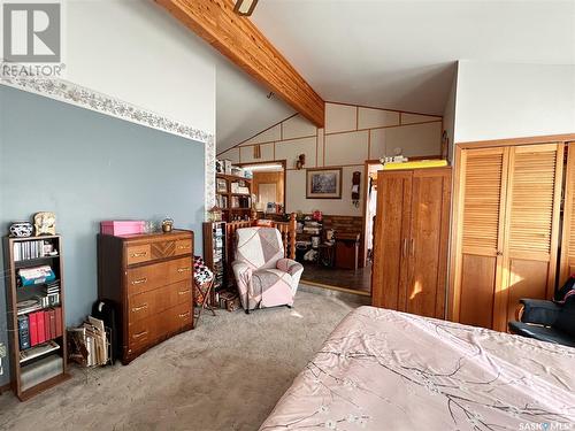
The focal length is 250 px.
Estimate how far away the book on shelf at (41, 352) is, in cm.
179.6
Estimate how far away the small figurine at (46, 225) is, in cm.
179.2
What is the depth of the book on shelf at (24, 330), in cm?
169.6
